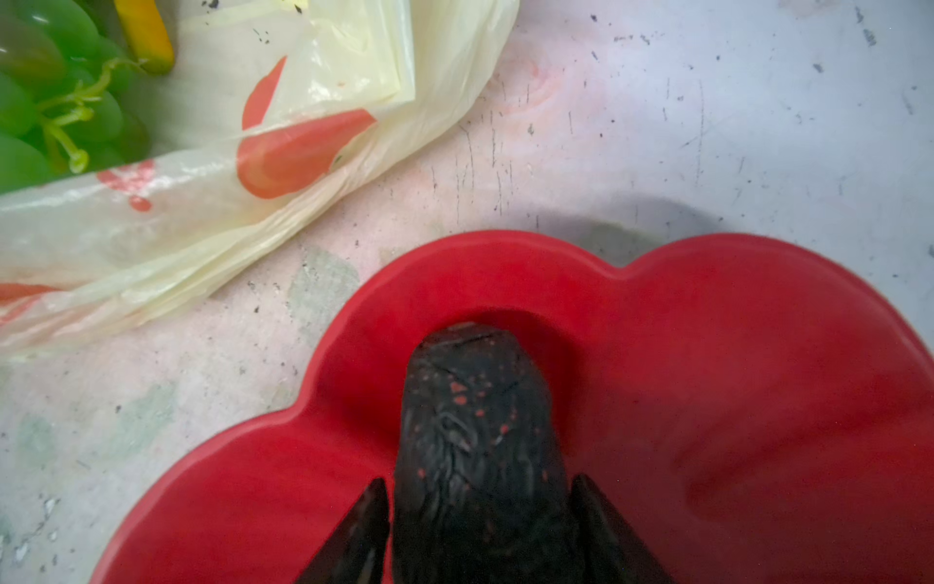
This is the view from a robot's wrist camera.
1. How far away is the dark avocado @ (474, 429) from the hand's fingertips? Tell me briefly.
roughly 3.5 centimeters
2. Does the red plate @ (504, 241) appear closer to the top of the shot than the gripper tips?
Yes.
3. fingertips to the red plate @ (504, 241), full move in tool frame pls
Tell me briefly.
Looks like 0.8 centimeters right, 6.3 centimeters up and 2.0 centimeters forward.
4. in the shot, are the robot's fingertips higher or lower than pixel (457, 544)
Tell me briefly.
In the shot, the robot's fingertips appear higher than pixel (457, 544).
